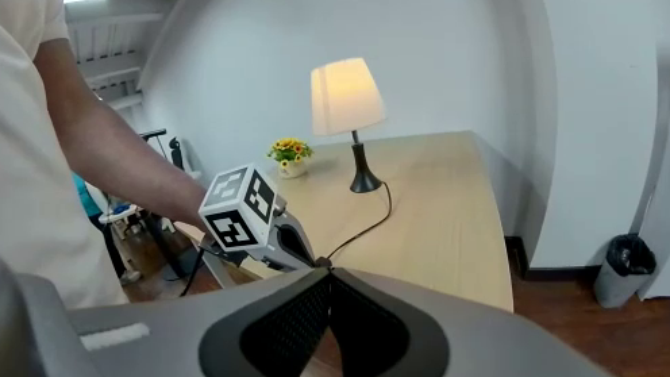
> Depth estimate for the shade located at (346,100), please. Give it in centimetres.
45.5 centimetres
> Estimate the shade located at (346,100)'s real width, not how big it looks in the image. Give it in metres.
0.156 metres
